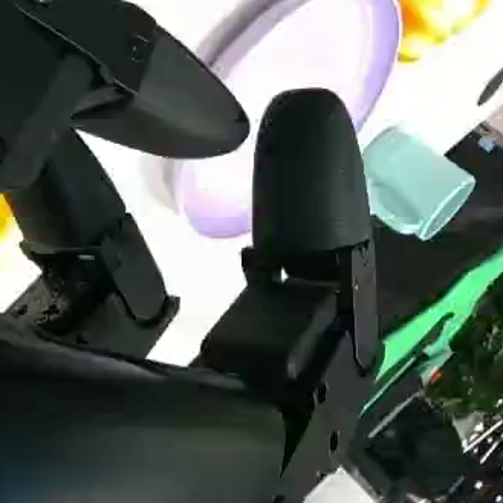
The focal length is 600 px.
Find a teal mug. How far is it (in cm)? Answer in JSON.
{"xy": [416, 188], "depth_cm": 56.3}
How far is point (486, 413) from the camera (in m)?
3.741
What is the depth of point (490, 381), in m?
3.729
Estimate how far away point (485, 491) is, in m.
3.964
